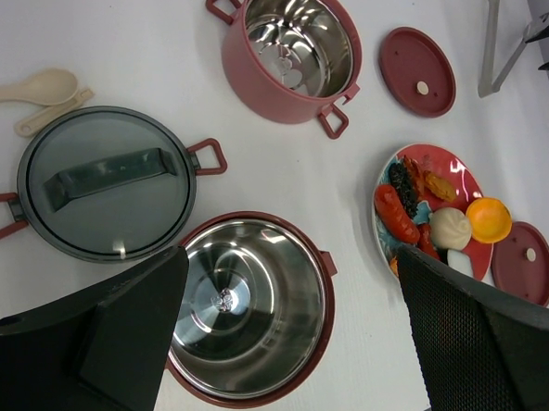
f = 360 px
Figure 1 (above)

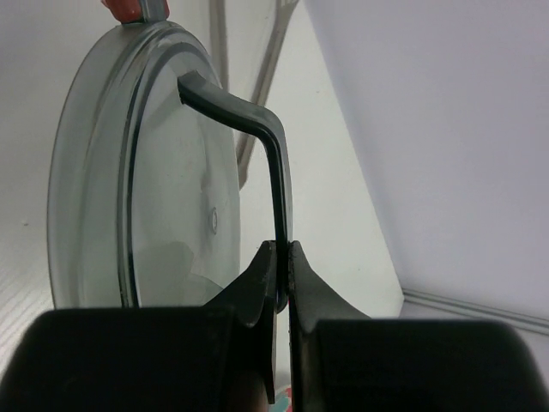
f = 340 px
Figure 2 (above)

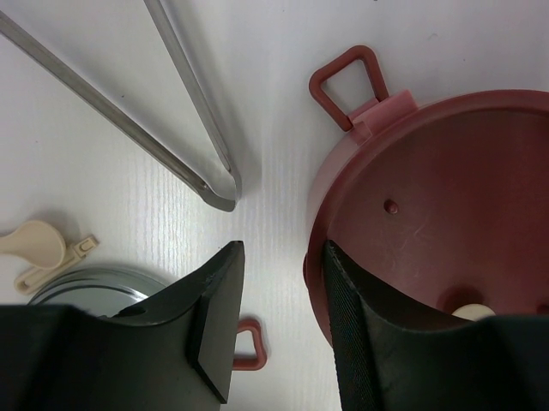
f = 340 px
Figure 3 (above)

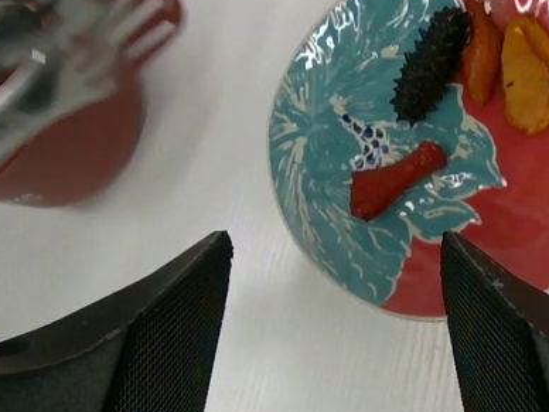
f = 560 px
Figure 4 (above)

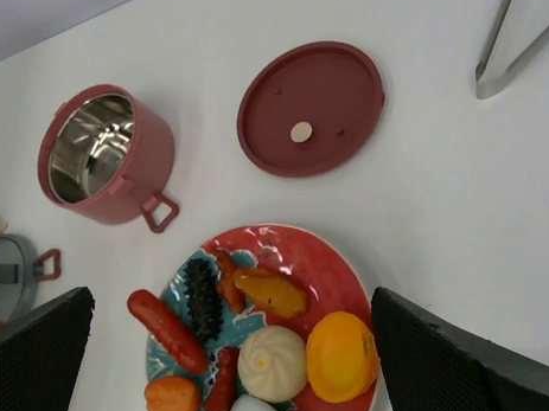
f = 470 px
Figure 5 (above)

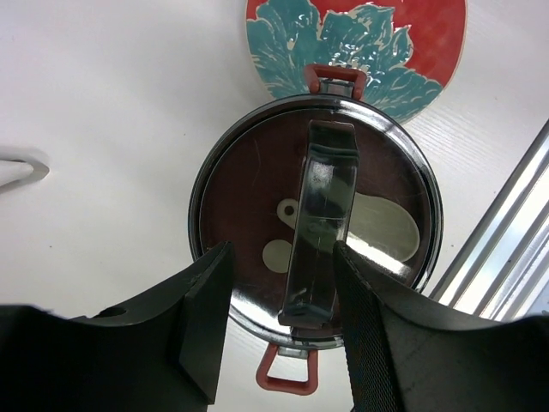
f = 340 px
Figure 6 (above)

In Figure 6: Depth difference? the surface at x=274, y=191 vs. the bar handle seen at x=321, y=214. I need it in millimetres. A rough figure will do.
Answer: Looks like 50 mm.
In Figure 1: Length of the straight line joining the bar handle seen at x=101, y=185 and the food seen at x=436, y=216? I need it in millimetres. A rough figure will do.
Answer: That's roughly 392 mm.
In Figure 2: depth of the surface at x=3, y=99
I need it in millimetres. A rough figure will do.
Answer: I'd say 194 mm.
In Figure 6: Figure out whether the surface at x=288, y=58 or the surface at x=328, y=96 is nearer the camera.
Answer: Going with the surface at x=328, y=96.
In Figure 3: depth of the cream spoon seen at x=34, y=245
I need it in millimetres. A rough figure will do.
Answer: About 217 mm from the camera.
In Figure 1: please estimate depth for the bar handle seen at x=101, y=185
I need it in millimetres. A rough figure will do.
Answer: About 293 mm from the camera.
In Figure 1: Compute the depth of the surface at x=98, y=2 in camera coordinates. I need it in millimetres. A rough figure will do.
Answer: 364 mm, roughly.
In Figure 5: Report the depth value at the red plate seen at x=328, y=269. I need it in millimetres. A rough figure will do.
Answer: Looks like 375 mm.
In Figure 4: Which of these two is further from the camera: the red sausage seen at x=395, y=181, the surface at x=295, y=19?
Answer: The surface at x=295, y=19 lies farther out.
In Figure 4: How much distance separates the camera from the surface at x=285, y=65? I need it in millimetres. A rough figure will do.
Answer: Its depth is about 387 mm.
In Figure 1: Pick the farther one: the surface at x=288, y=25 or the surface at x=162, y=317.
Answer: It's the surface at x=288, y=25.
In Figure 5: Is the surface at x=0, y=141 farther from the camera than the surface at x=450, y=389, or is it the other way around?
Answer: Probably the surface at x=0, y=141.
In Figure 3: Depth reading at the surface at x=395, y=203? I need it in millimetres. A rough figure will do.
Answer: The surface at x=395, y=203 sits about 135 mm away.
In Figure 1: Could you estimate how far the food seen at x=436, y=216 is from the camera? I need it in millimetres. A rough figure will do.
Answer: Its depth is about 466 mm.
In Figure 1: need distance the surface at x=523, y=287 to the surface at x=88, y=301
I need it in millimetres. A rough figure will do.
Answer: The distance is about 638 mm.
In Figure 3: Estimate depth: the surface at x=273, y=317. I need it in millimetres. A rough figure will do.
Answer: I'd estimate 229 mm.
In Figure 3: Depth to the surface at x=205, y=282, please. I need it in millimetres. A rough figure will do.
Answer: Estimated at 97 mm.
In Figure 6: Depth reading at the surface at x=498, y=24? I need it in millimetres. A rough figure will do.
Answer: The camera is 343 mm from the surface at x=498, y=24.
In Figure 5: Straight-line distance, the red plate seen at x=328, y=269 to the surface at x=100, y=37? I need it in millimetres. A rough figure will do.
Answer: Just about 497 mm.
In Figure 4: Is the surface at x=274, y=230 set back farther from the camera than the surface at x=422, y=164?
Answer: yes
